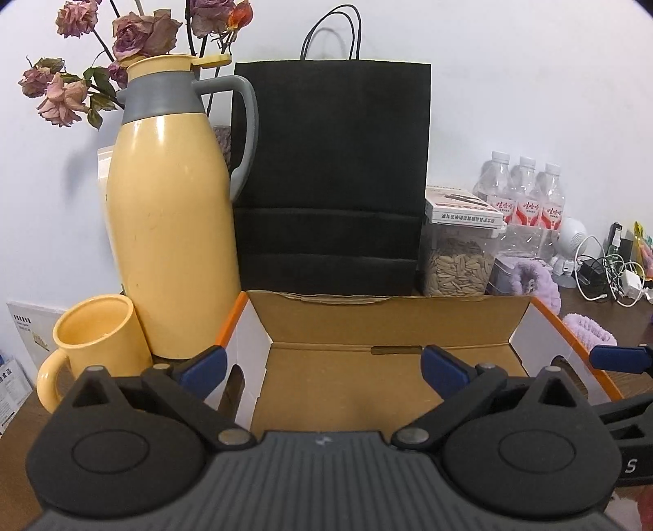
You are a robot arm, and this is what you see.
Depth to the spot at (176, 340), please. I need it in centimetres. Format: JSON Answer: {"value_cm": 28.6}
Depth to the spot at (450, 245), please. I need it in centimetres. Format: JSON Answer: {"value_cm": 39.0}
Depth to the spot at (307, 266), please. I need it in centimetres. Format: JSON Answer: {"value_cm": 41.8}
Depth to the spot at (156, 409), please. I need it in centimetres. Format: JSON Answer: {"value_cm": 7.8}
Depth to the spot at (248, 146), please. I need it in centimetres. Format: JSON Answer: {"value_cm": 26.1}
Depth to the spot at (308, 292), please. I need it in centimetres. Format: JSON Answer: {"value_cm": 43.1}
Give the depth of the spot at (506, 305) relative to the camera. I need it in centimetres. Format: JSON Answer: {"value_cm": 30.0}
